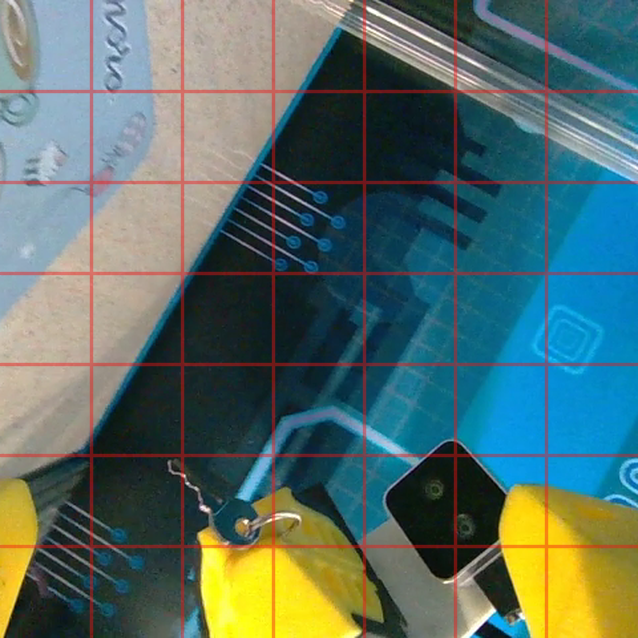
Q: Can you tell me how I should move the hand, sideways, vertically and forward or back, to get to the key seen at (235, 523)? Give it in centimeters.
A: left: 0.8, then down: 3.9, then forward: 3.1
